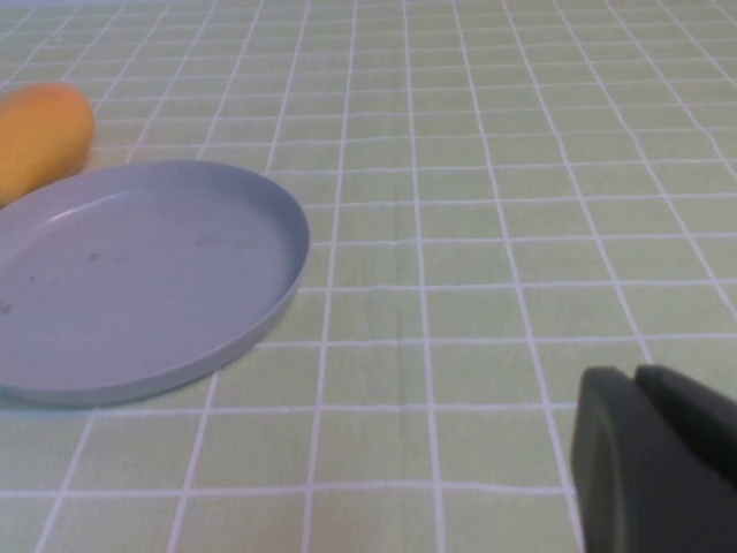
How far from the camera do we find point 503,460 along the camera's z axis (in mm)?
282

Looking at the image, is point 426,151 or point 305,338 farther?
point 426,151

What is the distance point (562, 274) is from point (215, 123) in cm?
28.3

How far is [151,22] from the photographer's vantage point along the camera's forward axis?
68.2 centimetres

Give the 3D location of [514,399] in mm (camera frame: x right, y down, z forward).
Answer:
(64, 47, 304)

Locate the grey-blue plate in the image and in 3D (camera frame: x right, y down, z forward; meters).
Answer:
(126, 278), at (-0.128, -0.007, 0.374)

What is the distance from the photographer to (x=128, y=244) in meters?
0.396

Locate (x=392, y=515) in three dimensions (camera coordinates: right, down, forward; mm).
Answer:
(10, 85, 266)

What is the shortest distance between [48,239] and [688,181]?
14.87 inches

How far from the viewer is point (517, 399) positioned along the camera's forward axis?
0.999ft

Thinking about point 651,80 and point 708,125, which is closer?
point 708,125

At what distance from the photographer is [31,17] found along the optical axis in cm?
71.1

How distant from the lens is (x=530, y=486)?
0.893 feet

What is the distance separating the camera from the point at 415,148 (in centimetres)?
47.1

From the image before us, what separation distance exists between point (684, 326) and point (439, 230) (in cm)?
13.7

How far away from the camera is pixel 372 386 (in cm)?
31.4

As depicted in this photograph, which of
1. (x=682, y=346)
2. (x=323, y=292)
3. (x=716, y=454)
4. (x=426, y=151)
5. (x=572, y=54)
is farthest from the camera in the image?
(x=572, y=54)

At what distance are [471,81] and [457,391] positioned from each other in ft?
1.036
